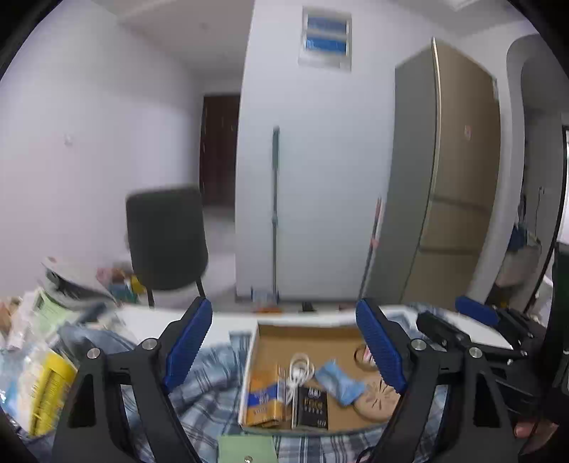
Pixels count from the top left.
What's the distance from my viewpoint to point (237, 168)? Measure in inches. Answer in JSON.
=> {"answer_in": 48.7}
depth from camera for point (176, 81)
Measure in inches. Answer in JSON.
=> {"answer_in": 86.2}
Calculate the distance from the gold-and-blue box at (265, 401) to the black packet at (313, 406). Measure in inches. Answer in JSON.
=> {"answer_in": 2.5}
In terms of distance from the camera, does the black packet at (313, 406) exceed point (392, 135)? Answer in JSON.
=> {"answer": false}
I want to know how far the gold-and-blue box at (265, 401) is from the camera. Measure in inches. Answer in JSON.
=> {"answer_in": 8.4}
